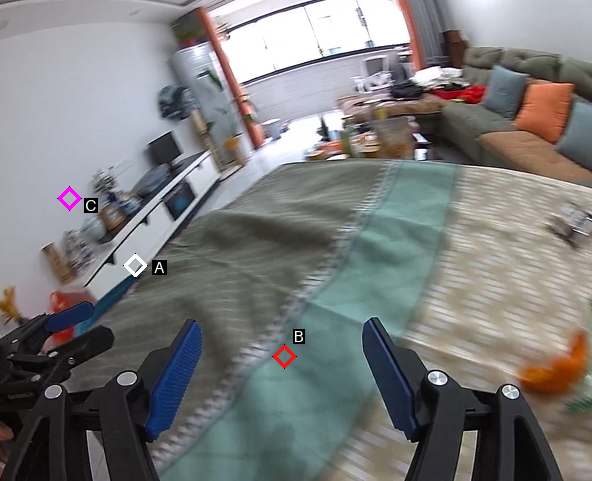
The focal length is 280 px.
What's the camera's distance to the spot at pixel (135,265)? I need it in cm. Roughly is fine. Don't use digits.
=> one hundred sixty-seven centimetres
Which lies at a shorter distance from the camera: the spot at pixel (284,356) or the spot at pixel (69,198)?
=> the spot at pixel (284,356)
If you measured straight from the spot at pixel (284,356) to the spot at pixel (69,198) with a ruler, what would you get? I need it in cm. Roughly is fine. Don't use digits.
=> two hundred eight centimetres
